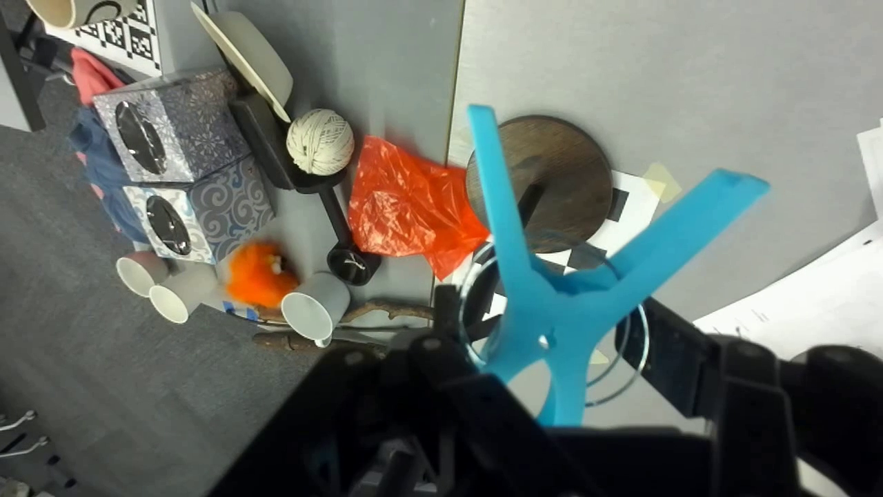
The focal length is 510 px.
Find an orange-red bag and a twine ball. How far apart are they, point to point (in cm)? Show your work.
Orange-red bag: pixel (412, 216), depth ≈ 66.0 cm
Twine ball: pixel (320, 142), depth ≈ 60.5 cm
Gap across the image ≈ 13.6 cm
Depth gap = 66.0 − 60.5 = 5.5 cm
Straight-line distance = √(gap across the image² + depth gap²) = √(13.6² + 5.5²) = 14.7 cm
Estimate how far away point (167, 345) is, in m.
2.818
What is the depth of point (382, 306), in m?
0.781
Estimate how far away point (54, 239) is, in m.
2.696
